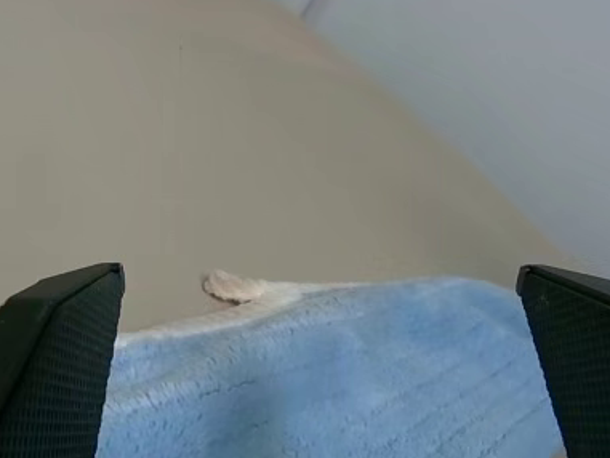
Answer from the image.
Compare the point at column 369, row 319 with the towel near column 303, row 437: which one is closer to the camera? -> The towel near column 303, row 437
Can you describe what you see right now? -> A fuzzy light blue cloth with a pale edge lies between two black gripper fingers, in front of a plain beige surface with a pale grey area at the upper right.
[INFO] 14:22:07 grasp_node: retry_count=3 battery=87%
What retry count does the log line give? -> 3
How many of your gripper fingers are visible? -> Two fingers
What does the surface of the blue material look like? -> It looks soft and fuzzy, with a short pile and some faint creases.
